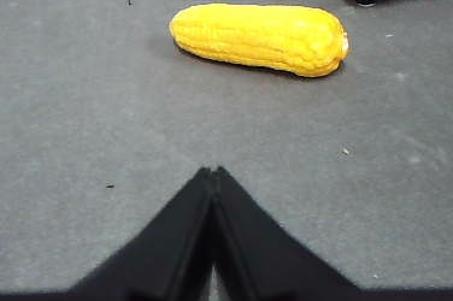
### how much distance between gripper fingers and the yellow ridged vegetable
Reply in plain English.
Estimated at 9.9 inches.

